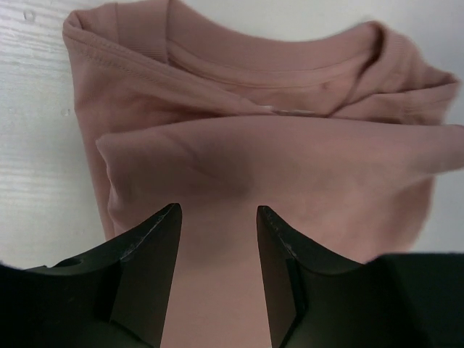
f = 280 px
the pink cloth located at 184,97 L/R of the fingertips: left
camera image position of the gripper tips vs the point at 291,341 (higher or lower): higher
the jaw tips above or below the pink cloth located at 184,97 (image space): below
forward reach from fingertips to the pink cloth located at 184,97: 2.0 in
